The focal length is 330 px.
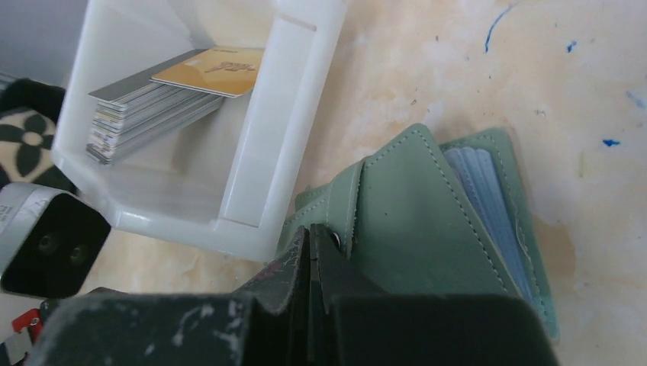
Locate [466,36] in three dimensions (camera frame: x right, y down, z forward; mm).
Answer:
(53, -55, 121)

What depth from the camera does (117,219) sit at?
0.151 m

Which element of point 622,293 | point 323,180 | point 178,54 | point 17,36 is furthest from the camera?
point 17,36

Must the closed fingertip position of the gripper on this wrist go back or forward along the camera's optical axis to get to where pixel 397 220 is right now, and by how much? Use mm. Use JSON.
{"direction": "back", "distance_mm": 24}

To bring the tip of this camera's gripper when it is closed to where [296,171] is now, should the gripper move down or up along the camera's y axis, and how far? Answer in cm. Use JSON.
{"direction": "up", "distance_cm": 2.7}

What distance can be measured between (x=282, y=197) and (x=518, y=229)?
91mm

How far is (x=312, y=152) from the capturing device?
161 millimetres

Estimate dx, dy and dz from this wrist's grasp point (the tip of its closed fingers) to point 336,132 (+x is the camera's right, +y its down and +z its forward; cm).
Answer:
(1.0, -4.5, 0.5)

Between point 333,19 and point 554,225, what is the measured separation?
111 millimetres

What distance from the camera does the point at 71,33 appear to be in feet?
1.668

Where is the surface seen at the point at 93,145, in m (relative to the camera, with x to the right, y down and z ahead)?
(-0.151, -0.026, 0.214)

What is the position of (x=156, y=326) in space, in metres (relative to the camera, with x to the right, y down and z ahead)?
(-0.016, 0.014, 0.031)

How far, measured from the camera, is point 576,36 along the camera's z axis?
10.0 cm

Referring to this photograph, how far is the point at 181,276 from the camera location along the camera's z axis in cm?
21.9

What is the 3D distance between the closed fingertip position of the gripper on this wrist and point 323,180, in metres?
0.024

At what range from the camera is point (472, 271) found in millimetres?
106

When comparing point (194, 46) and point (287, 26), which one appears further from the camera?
point (194, 46)

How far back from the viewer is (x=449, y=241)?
0.112 m

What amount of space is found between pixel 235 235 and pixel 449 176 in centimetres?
9.3

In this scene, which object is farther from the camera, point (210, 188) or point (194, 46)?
point (194, 46)

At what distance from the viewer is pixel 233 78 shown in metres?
0.188

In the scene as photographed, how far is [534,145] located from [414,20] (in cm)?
7.0

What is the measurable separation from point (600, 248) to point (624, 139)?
0.031 metres

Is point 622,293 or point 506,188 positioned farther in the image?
point 506,188

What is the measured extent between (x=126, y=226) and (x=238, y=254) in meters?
0.053

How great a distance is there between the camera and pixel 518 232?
4.09 inches

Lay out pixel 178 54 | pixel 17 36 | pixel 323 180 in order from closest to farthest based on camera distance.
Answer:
1. pixel 323 180
2. pixel 178 54
3. pixel 17 36
